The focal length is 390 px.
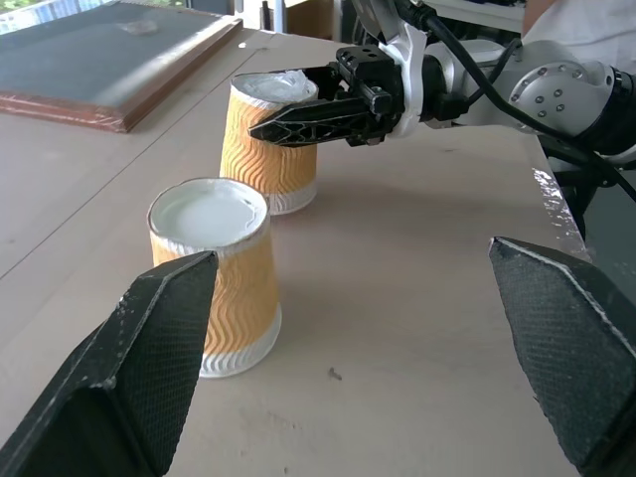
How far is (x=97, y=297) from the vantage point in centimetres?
24.4

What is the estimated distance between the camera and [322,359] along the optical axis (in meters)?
0.227

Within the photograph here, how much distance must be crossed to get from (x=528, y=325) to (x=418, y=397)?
5.81 inches

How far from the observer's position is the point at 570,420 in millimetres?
71

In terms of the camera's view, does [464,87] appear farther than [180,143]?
No

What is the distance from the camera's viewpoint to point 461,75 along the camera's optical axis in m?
0.264

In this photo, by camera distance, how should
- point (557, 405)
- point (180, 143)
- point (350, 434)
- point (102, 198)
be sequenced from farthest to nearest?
point (180, 143) > point (102, 198) > point (350, 434) > point (557, 405)

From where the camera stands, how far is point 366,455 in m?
0.191

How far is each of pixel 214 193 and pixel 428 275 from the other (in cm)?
16.3

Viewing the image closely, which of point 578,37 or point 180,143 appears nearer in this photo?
point 180,143

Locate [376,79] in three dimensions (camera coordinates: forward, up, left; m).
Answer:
(0.255, 0.106, -0.038)

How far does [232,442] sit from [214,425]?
1.3 centimetres

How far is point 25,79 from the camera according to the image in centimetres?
42.8

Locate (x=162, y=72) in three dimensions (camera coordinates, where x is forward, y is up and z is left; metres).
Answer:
(0.478, 0.209, 0.192)

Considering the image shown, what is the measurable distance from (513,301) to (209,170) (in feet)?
1.030

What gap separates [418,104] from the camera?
0.848 ft

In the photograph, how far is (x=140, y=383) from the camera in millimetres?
62

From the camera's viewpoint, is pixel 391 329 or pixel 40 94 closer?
pixel 391 329

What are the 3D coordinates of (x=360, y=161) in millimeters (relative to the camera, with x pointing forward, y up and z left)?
(387, 78, -41)

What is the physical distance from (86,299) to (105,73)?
338 mm

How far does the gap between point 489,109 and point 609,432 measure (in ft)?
0.868

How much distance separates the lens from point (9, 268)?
255 mm

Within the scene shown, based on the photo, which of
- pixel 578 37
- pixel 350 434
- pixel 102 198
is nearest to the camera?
pixel 350 434
